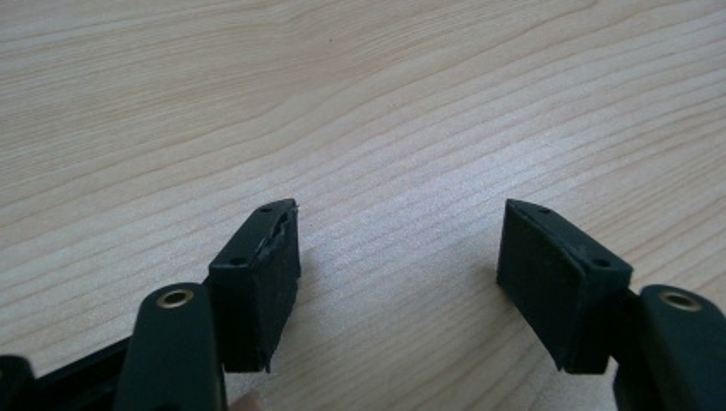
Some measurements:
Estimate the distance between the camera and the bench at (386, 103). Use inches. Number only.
5.6
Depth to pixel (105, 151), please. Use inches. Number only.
5.1
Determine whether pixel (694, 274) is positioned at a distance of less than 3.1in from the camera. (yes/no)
no
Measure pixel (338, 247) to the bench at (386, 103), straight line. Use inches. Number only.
2.4
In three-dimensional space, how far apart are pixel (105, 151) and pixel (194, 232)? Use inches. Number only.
2.0
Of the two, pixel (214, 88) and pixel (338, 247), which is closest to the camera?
pixel (338, 247)
